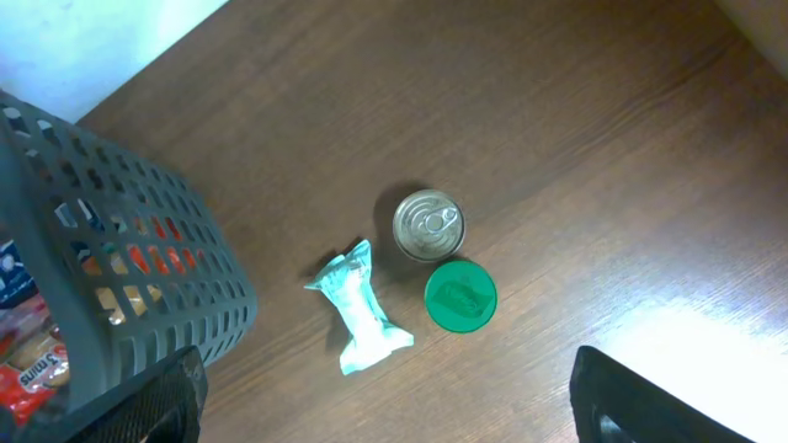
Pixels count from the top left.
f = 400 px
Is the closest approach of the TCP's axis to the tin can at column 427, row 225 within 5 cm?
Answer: Nope
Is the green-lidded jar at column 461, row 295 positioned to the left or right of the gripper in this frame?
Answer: Right
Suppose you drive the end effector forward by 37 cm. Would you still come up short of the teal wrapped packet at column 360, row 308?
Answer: Nope
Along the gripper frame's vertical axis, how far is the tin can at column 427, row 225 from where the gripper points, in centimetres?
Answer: 10.9 cm down
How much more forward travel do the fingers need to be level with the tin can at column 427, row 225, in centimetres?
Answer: 31.0 cm
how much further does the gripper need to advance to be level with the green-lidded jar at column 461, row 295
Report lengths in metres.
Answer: 0.229 m
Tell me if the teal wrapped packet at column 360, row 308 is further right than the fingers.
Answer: Nope
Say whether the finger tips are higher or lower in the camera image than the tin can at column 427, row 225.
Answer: Lower
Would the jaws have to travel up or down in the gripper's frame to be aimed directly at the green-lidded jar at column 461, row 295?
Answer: Down
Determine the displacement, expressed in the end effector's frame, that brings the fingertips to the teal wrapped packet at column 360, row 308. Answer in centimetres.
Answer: 3.3 cm left, 18.5 cm down and 26.8 cm forward
